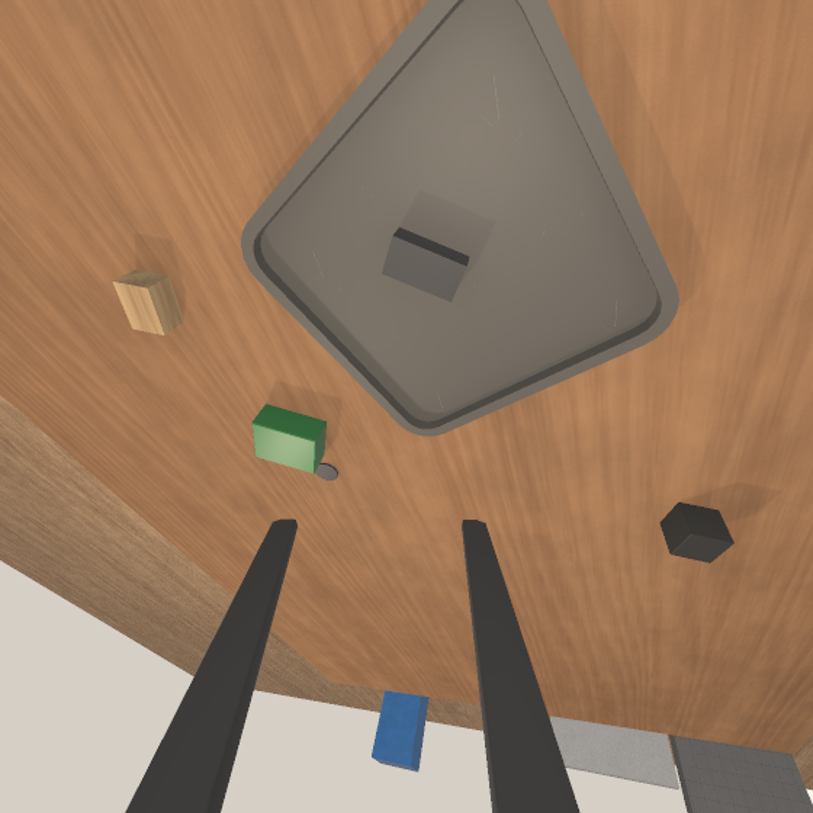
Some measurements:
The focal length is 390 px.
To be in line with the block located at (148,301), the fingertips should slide 16.4 cm to the left.
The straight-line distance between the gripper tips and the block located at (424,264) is 14.5 cm.
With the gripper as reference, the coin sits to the left.
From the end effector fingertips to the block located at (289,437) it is 21.8 cm.
